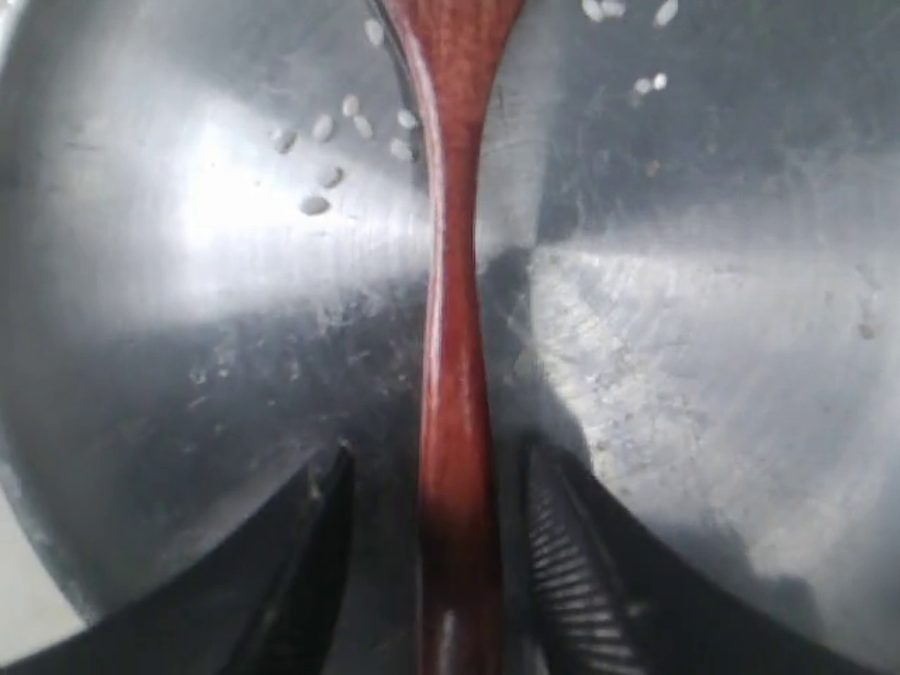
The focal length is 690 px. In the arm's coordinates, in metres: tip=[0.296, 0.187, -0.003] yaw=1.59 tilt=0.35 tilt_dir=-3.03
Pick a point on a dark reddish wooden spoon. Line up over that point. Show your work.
Dark reddish wooden spoon: at (452, 38)
Going straight down, the gripper lands at: (445, 493)
Offset right in the image: about -0.001 m
Offset up in the image: about 0.077 m
Image right, in the arm's axes = (cos(yaw), sin(yaw)) = (cos(1.59), sin(1.59)) = (-0.019, 1.000)
Image up, in the arm's axes = (-sin(yaw), cos(yaw)) = (-1.000, -0.019)
Move = offset right * image right + offset up * image up = -0.001 * (-0.019, 1.000) + 0.077 * (-1.000, -0.019) = (-0.077, -0.002) m
New position = tip + move = (0.296, 0.187) + (-0.077, -0.002) = (0.219, 0.185) m
Distance to move = sqrt((-0.077)^2 + (-0.002)^2) = 0.077 m
Lined up before the move (within 0.02 m)? 0.077 >= 0.02, so no
